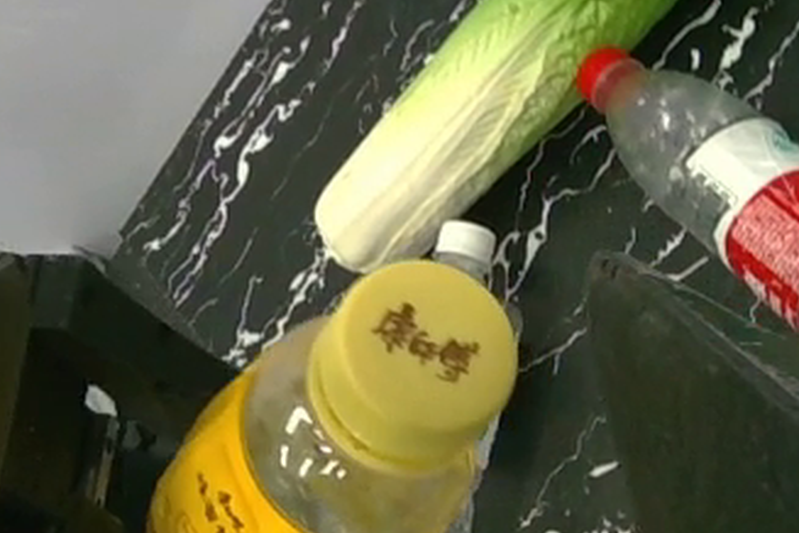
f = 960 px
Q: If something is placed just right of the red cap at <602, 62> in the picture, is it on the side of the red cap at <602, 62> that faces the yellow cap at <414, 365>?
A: no
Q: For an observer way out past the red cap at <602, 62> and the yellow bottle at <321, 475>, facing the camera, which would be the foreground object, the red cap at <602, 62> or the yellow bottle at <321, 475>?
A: the red cap
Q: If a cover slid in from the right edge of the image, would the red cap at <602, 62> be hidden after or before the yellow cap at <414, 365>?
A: before
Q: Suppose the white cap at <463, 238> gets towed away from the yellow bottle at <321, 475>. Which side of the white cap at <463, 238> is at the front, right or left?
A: right
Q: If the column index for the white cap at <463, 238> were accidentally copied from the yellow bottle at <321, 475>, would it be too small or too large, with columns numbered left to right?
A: too small
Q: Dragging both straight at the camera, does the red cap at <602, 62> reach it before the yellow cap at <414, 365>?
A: no
